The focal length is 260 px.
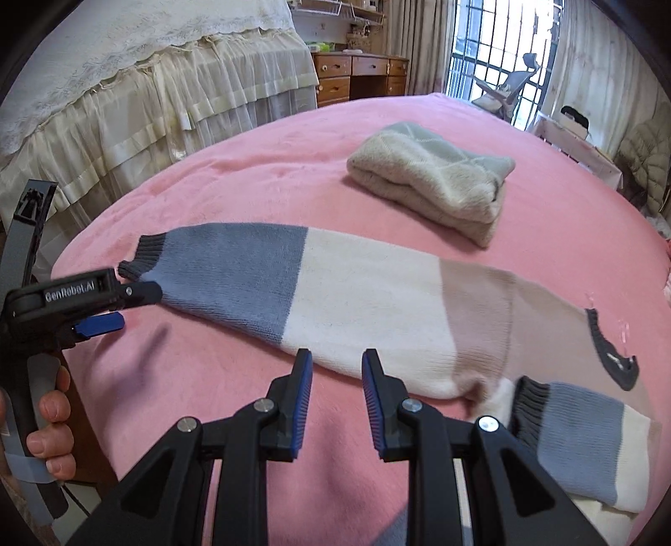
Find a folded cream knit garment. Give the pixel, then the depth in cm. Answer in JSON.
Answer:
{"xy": [432, 181], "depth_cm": 28.3}

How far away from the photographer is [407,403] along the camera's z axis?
0.240 feet

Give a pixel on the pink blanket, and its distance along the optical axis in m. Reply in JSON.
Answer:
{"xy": [252, 168], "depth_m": 0.364}

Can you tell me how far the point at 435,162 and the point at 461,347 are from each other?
9.73 inches

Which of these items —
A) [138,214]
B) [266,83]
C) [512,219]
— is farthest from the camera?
[266,83]

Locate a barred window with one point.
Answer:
[495, 51]

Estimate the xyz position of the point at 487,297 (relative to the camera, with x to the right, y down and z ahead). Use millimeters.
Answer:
(160, 9, 239)

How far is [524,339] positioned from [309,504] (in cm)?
24.0

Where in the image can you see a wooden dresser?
[361,78]

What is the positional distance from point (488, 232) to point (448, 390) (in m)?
0.213

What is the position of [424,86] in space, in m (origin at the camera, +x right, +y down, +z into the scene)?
(0.767, -1.758, 1.622)

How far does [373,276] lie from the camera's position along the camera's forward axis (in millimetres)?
240

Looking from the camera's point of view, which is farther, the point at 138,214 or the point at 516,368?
the point at 138,214

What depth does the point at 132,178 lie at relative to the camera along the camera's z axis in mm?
567

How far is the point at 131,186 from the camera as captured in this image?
572mm

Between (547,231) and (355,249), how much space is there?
36.2 centimetres

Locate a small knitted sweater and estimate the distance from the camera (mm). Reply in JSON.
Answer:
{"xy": [369, 294], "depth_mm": 226}

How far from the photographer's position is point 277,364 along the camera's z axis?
19.0 centimetres

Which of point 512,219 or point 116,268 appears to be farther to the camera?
point 512,219

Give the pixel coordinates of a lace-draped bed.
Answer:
(147, 84)

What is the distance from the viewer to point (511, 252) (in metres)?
0.290

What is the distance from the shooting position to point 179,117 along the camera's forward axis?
23.41 inches

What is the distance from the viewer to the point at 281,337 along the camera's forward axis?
0.194 m
